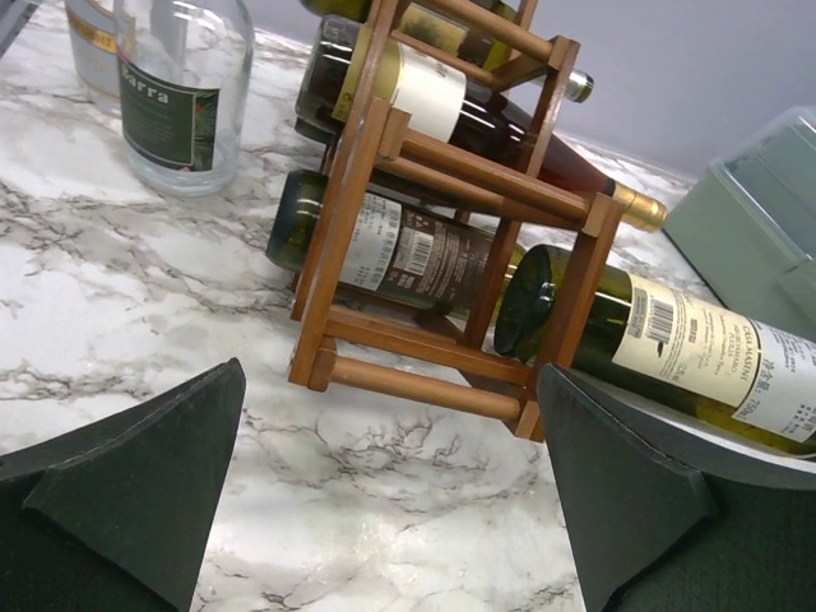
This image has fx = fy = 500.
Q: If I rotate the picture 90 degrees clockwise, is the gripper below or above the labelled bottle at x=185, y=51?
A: below
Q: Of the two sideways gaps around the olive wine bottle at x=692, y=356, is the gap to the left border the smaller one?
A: no
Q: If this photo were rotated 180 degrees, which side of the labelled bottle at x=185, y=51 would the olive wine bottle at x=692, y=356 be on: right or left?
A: left
